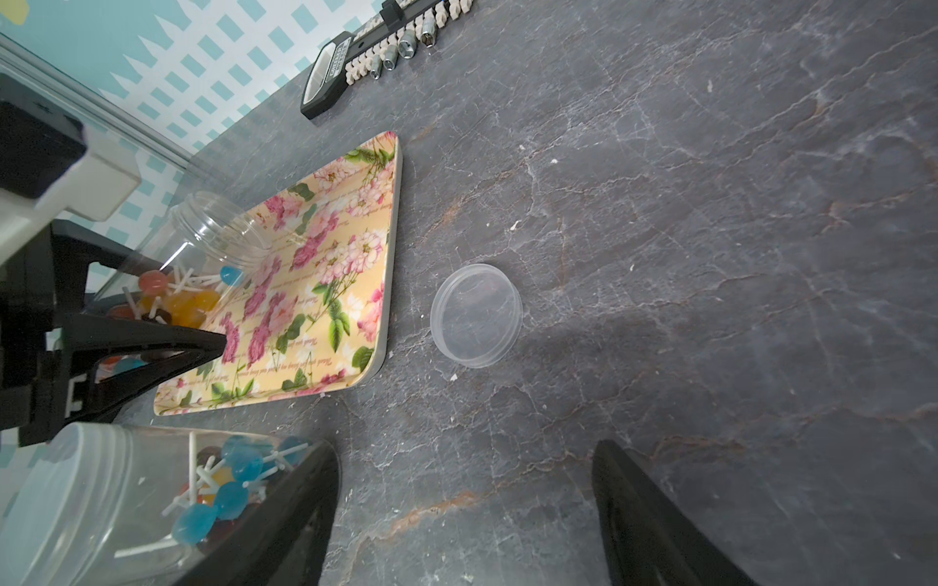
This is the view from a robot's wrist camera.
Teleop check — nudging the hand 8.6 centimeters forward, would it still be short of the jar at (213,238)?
Yes.
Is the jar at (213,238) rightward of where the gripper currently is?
No.
